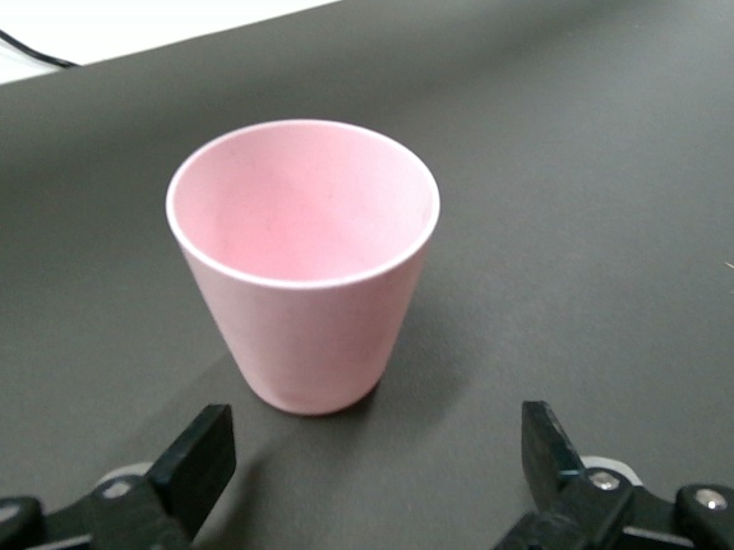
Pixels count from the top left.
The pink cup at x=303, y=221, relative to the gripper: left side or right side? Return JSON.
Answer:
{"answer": "left"}
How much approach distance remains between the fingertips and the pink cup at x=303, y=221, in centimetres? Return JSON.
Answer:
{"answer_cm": 2.8}
